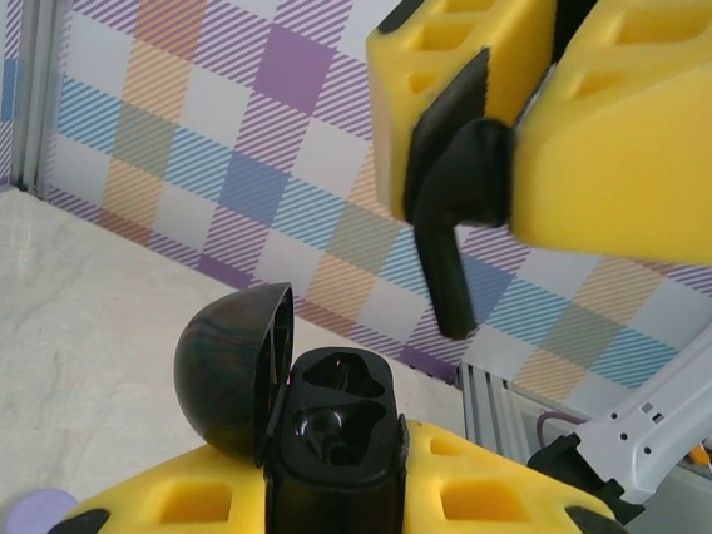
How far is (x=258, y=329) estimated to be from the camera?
0.07 metres

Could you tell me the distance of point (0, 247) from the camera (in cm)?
56.8

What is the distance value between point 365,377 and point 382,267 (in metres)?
0.64

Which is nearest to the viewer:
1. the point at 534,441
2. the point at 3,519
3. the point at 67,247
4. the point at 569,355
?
the point at 3,519

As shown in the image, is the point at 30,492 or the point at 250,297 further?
the point at 30,492

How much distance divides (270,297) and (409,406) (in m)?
0.58

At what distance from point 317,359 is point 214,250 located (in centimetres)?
69.8

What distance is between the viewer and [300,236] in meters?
0.73

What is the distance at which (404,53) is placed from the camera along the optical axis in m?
0.08

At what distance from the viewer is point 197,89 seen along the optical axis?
2.187ft

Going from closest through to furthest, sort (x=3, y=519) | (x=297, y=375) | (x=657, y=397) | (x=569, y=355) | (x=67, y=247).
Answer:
1. (x=297, y=375)
2. (x=3, y=519)
3. (x=657, y=397)
4. (x=67, y=247)
5. (x=569, y=355)

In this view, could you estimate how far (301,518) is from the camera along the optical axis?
0.221ft

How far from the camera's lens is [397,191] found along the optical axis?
0.07 meters

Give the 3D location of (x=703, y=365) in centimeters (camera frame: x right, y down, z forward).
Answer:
(26.8, 7.6, 39.0)

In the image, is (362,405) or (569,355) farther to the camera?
(569,355)

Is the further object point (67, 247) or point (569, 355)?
point (569, 355)

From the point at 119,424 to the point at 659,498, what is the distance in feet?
2.29

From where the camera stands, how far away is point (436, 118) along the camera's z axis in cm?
6.8

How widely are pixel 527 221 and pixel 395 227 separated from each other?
65.0 centimetres

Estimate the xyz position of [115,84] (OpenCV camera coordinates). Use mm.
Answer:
(-340, -259, 678)

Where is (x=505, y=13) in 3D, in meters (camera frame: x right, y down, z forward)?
(0.025, -0.042, 0.082)

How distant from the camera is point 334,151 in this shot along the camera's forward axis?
677 mm

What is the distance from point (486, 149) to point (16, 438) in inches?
18.36
